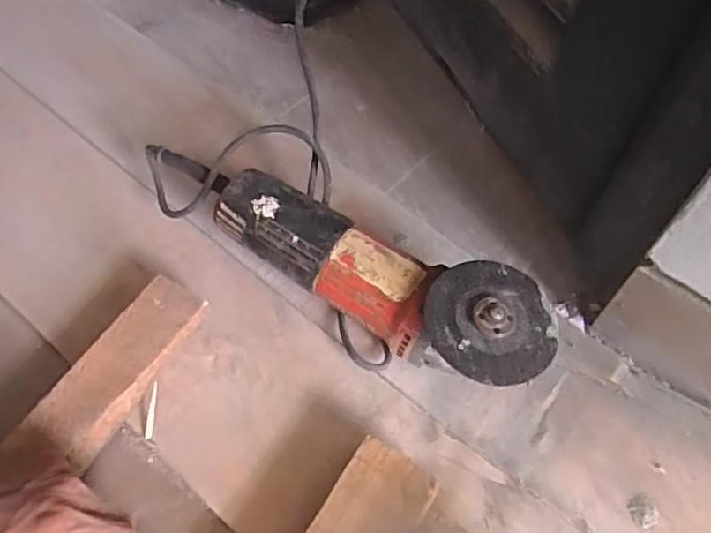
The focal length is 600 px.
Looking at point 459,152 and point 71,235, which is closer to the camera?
point 71,235

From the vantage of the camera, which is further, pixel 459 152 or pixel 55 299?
pixel 459 152

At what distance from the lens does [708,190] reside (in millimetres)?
348

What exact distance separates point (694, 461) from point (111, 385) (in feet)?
1.38

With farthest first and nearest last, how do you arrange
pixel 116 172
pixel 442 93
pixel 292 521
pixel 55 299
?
pixel 442 93 > pixel 116 172 > pixel 55 299 > pixel 292 521

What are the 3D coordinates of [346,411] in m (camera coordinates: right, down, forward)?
(-0.007, 0.108, 0.446)

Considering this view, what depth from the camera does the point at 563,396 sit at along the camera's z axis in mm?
459

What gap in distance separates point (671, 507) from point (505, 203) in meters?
0.28

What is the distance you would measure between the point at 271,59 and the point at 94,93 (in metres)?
0.20

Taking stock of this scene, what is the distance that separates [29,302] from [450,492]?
366 mm

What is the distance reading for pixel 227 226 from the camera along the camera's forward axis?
46.5 cm

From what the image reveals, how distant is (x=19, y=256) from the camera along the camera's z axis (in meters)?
0.52

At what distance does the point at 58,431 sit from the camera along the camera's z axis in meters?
0.40

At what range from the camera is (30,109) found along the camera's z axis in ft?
2.03

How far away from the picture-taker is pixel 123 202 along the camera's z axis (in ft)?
1.79

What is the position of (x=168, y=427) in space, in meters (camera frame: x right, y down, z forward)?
(-0.138, 0.118, 0.438)

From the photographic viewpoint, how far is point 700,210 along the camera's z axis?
0.36 meters

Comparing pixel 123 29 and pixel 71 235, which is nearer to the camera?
pixel 71 235

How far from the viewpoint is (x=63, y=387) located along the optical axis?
1.364ft

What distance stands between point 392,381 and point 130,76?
0.45 metres

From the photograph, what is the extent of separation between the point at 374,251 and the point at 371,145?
0.690ft

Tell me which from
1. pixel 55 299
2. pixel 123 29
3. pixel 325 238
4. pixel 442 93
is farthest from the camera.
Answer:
pixel 123 29

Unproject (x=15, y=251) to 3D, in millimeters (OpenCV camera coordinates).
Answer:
(-295, -13, 517)
